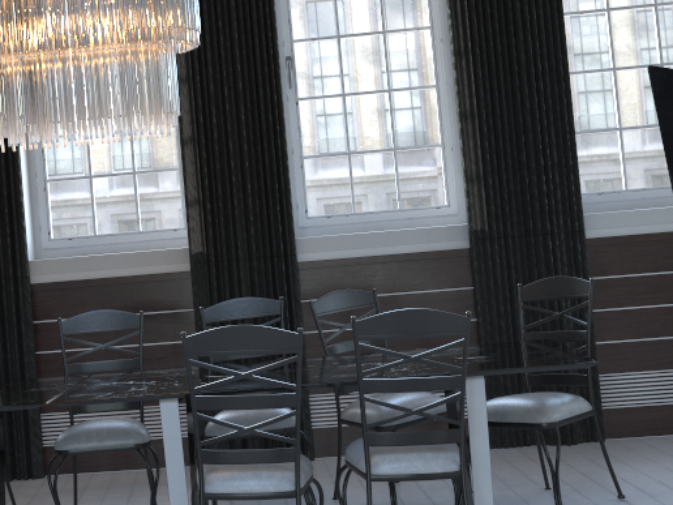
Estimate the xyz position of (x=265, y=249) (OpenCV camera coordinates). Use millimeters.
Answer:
(-394, -15, 6390)

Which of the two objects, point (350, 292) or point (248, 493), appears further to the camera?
point (350, 292)

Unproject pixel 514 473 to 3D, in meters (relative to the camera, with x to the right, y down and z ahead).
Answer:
(0.85, 1.06, 5.78)

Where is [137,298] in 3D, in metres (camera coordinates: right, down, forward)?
(-1.12, 0.26, 6.44)

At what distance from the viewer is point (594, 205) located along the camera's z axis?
6.76 meters

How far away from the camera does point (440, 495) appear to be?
5413 mm

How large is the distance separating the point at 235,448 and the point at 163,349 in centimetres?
67

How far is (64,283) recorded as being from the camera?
6435 mm

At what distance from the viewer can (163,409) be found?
426 cm

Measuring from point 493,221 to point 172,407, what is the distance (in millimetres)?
2653

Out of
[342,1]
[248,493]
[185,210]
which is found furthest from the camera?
[342,1]

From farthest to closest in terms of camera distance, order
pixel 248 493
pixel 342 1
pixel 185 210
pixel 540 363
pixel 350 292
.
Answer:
1. pixel 342 1
2. pixel 185 210
3. pixel 350 292
4. pixel 540 363
5. pixel 248 493

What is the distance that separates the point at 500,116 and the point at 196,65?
1688mm

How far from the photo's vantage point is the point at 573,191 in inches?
250

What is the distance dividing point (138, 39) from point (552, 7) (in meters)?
2.71

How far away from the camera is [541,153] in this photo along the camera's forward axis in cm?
633

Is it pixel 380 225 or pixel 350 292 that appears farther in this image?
pixel 380 225

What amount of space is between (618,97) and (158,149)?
2680 mm

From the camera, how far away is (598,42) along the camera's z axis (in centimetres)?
677

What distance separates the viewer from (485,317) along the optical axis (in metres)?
6.38

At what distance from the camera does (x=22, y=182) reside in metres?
6.64

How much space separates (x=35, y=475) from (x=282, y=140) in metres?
2.31

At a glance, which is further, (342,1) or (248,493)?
(342,1)
